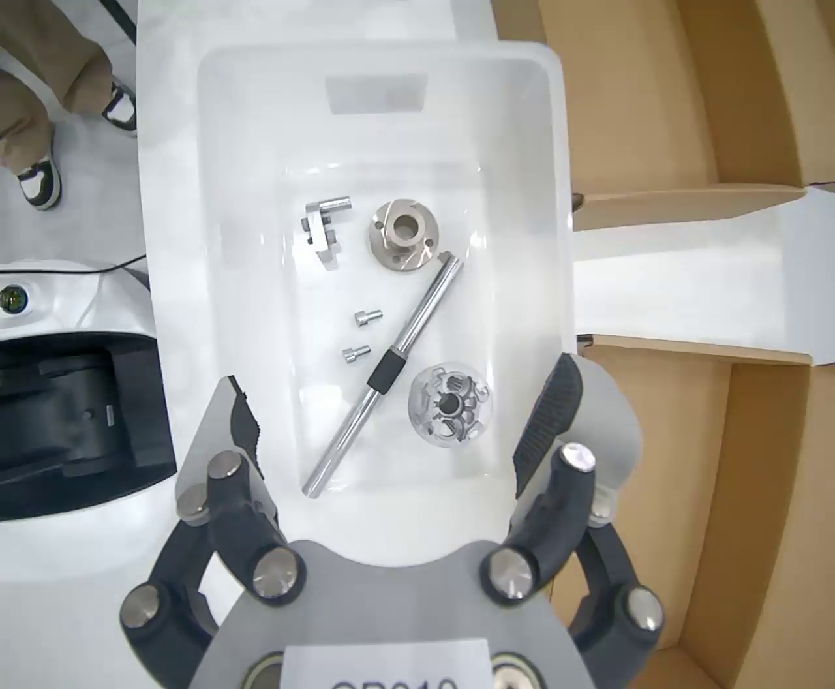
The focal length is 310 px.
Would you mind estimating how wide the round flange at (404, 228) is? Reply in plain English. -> I'd put it at 57 mm.
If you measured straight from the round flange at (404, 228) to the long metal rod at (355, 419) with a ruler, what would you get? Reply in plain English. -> The distance is about 161 mm.
